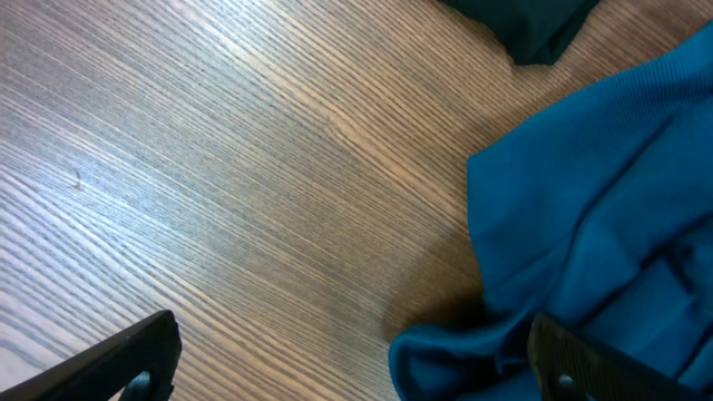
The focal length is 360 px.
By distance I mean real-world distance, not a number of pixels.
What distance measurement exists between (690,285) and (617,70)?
120mm

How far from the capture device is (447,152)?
19.5cm

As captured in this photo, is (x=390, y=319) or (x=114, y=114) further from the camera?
(x=390, y=319)

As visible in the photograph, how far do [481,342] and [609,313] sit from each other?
2.83 inches

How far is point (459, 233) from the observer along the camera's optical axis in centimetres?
20.7

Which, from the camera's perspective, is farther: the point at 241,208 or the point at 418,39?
the point at 241,208

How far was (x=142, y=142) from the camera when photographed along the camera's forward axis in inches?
7.61

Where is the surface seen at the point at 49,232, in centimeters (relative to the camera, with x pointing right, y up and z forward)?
(-17.7, -1.8, 20.6)

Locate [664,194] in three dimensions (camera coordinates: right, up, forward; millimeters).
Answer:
(156, 4, 181)

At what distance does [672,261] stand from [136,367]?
0.245 metres

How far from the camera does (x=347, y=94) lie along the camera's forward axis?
187mm

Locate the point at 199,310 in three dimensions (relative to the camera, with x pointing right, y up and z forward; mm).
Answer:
(-96, -66, 219)

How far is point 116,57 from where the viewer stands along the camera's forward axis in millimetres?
182

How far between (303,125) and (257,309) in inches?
4.48

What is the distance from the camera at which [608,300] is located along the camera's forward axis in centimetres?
19.8

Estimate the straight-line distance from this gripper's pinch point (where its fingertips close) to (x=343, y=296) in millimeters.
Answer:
124

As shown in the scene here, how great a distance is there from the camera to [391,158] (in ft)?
0.643

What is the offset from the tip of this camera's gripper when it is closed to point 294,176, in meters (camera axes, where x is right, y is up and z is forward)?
(-0.033, 0.047, 0.103)

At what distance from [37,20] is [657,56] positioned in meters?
0.313

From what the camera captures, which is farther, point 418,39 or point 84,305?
point 84,305

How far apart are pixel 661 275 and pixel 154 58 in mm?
290

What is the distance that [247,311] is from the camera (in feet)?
0.720

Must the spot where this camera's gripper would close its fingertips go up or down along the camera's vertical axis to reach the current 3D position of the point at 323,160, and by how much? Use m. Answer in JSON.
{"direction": "up", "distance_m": 0.056}

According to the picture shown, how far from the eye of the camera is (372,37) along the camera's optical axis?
0.181 meters

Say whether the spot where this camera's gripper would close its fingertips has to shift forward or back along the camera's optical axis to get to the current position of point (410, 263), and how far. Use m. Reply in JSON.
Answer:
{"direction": "forward", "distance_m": 0.116}
